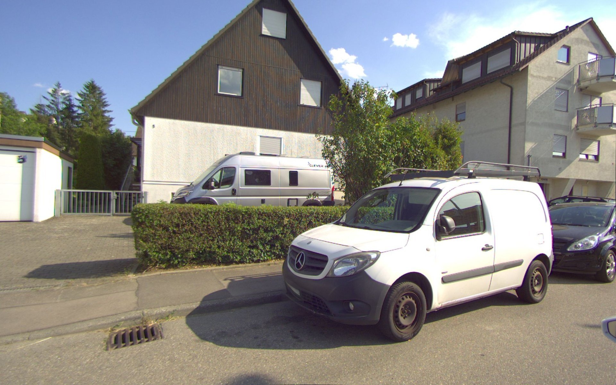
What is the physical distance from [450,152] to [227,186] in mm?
7366

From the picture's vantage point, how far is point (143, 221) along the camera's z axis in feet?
16.4

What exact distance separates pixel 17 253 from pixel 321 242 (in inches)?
253

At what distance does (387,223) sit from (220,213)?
3014mm

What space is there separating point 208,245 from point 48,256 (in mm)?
3295

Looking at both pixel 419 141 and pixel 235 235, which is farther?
pixel 419 141

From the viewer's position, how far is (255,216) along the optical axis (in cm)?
594

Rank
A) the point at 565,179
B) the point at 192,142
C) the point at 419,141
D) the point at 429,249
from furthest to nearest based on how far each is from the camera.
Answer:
the point at 565,179 > the point at 192,142 > the point at 419,141 > the point at 429,249

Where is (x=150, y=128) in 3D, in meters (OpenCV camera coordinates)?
(-6.41, -2.57, 12.70)

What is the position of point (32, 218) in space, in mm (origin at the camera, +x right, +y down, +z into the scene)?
(-8508, 685, 9686)

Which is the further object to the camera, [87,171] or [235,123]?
[87,171]

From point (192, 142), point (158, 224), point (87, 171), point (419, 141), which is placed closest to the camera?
point (158, 224)

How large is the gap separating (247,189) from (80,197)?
37.1 feet

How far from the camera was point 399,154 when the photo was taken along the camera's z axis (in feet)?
28.5

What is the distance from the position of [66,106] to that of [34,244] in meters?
74.6

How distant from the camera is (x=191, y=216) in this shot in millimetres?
5312

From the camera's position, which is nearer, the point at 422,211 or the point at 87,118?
the point at 422,211

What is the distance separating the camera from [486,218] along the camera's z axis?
162 inches

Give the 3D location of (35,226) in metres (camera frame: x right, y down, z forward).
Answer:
(-7.94, 0.89, 9.12)

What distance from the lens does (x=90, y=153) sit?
1692cm

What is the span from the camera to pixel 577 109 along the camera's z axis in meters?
20.1

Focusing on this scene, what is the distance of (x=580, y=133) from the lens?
2059cm

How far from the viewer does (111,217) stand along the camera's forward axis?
463 inches
